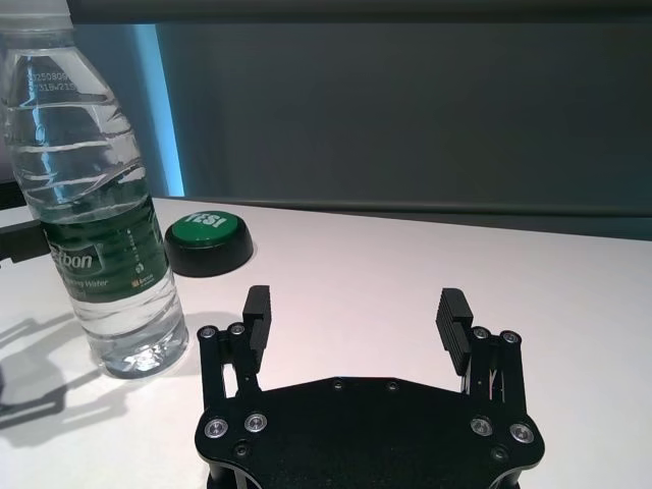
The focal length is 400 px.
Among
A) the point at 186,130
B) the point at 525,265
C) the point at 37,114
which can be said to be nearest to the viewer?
the point at 37,114

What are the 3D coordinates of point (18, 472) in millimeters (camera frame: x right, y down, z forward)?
(-171, 124, 221)

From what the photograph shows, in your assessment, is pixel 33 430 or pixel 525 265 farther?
pixel 525 265

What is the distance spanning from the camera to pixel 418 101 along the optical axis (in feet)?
2.390

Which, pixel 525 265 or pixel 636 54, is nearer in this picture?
pixel 525 265

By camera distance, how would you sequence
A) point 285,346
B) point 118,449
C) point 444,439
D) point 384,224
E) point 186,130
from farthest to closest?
point 186,130 → point 384,224 → point 285,346 → point 118,449 → point 444,439

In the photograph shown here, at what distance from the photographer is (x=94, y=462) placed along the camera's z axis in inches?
8.86

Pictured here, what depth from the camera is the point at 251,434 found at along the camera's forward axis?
0.100m

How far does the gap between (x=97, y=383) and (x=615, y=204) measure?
0.903 meters

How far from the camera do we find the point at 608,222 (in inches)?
31.64

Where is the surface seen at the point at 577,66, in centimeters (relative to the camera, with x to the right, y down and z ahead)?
(42.2, -30.9, 67.4)

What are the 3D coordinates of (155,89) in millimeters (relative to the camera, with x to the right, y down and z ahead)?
(-365, -338, 842)

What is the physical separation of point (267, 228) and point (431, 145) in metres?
0.440

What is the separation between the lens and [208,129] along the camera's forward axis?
2.794 ft

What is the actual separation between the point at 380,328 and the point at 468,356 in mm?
180

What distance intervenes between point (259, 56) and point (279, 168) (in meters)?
0.220

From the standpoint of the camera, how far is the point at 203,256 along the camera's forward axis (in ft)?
1.208

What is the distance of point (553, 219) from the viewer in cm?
81.8

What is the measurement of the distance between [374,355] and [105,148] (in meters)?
0.218

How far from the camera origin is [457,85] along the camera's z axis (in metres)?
0.706

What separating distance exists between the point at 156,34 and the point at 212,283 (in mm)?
649

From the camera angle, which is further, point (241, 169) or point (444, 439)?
point (241, 169)

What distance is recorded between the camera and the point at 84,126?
19.9cm
